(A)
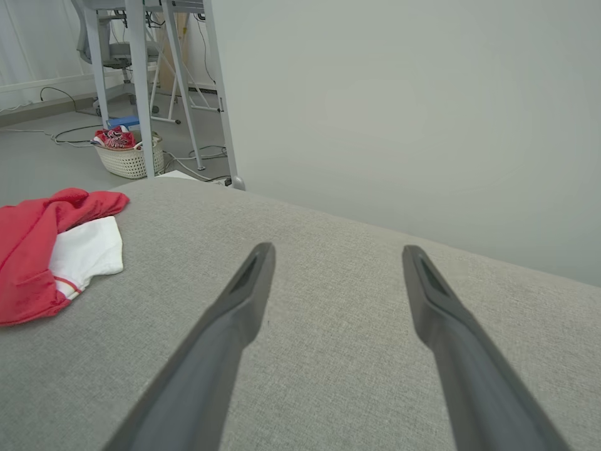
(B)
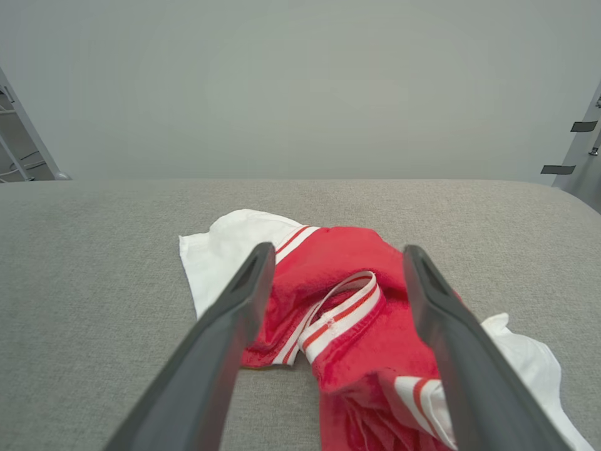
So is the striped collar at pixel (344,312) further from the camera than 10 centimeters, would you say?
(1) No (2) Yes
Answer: 2
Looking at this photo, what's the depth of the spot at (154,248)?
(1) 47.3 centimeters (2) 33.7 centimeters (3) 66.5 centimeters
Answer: 2
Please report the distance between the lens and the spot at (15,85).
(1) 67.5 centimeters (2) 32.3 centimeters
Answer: 1
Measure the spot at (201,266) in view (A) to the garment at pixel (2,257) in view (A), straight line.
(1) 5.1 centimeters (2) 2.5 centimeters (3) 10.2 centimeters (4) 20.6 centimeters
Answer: 4
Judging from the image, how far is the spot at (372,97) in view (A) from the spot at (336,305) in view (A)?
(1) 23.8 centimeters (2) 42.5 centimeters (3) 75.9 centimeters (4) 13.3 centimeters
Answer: 2
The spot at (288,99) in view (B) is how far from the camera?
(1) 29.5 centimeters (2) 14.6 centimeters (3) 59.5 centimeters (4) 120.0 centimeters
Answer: 3
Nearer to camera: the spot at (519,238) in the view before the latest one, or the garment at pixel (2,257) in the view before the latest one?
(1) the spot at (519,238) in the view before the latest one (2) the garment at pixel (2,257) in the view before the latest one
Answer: 2
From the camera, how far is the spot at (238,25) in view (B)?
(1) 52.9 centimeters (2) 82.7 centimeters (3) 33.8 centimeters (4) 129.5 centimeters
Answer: 1
